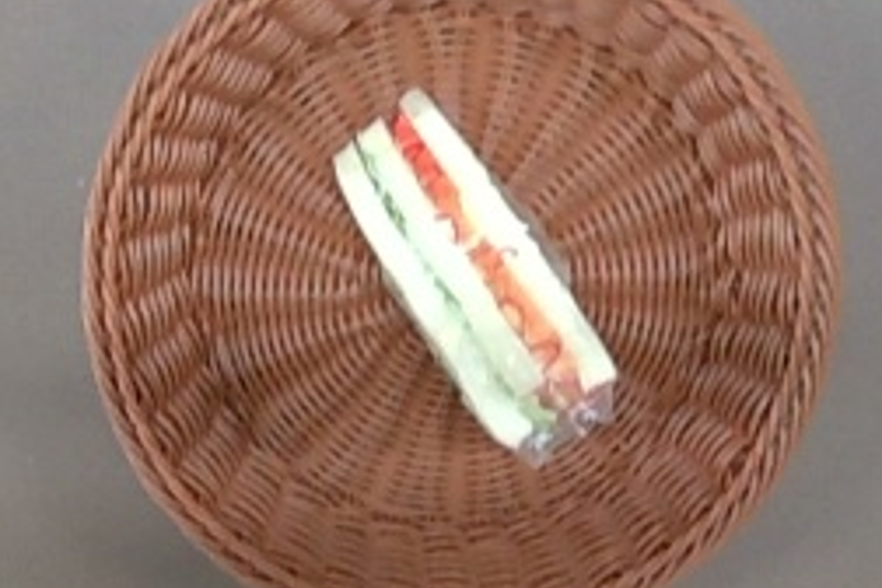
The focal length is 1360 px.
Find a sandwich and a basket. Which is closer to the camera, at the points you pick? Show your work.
Sandwich: at (474, 271), depth ≈ 48.5 cm
Basket: at (236, 411), depth ≈ 58.1 cm
Compare the depths: 48.5 < 58.1
Answer: sandwich
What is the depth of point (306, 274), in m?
0.564
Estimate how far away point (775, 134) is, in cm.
50.4
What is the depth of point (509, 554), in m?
0.581
